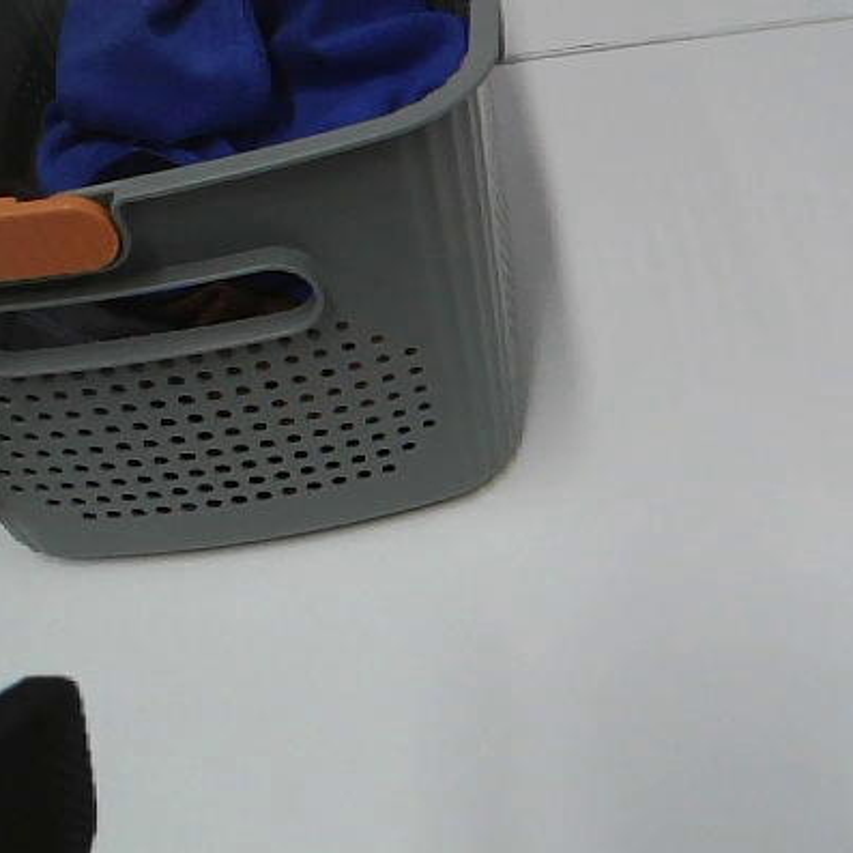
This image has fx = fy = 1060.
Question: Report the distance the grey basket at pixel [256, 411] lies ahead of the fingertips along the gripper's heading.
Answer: 27.3 cm

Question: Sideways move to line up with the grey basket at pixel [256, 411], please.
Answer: left by 8.9 cm

